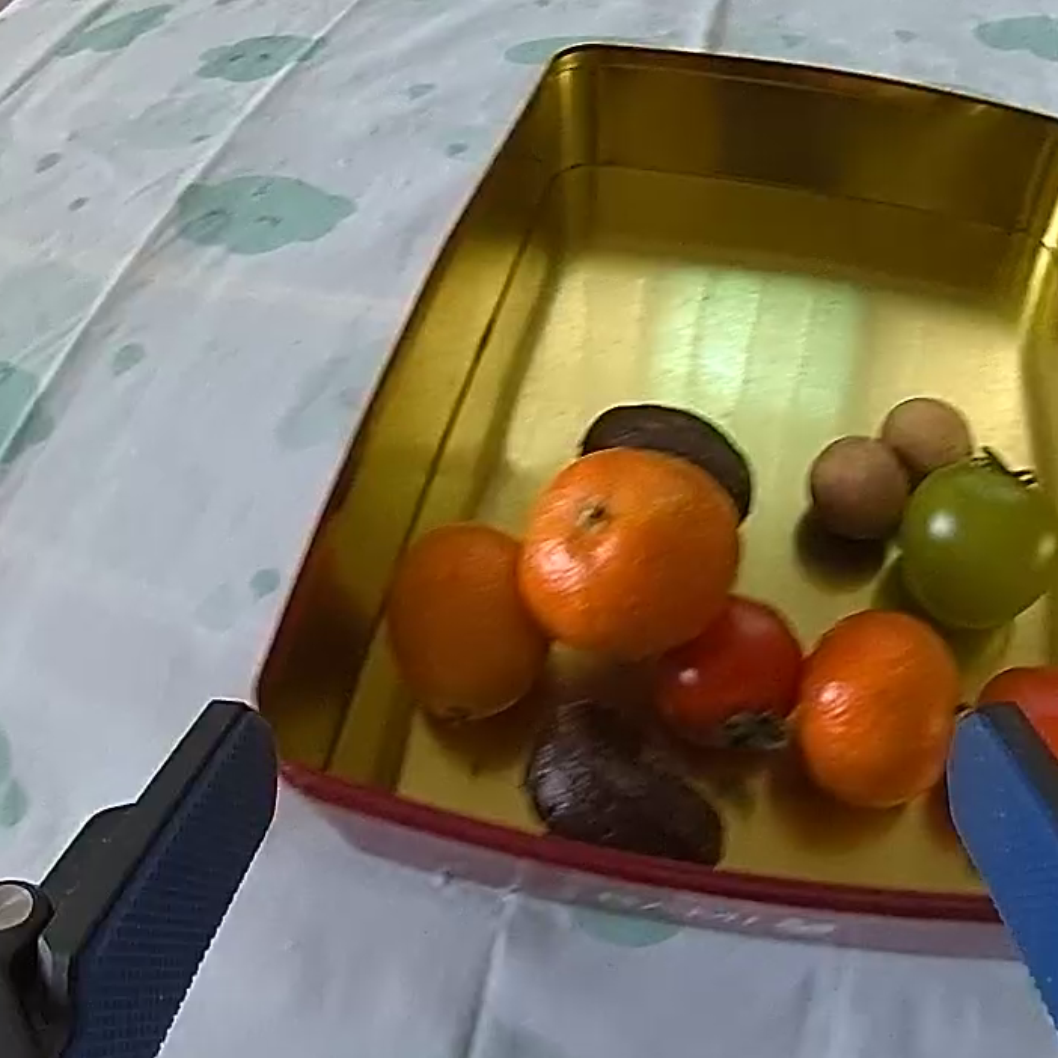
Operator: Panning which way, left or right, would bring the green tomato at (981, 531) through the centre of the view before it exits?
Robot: right
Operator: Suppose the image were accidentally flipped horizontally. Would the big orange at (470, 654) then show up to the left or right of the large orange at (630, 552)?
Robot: right
